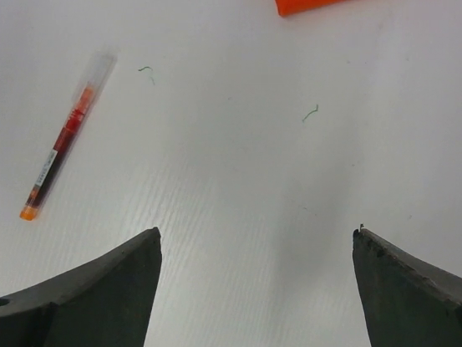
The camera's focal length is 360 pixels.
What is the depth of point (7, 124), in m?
0.287
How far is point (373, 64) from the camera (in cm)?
27.3
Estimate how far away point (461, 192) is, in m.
0.262
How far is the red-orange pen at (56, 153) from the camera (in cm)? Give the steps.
Actual size: about 14.4 cm
Endpoints: (24, 219), (107, 54)
Apparent size = sqrt((107 - 24)^2 + (219 - 54)^2) = 185 px
Distance from the camera = focal length * actual size / apparent size = 360 * 14.4 / 185 = 28.0 cm
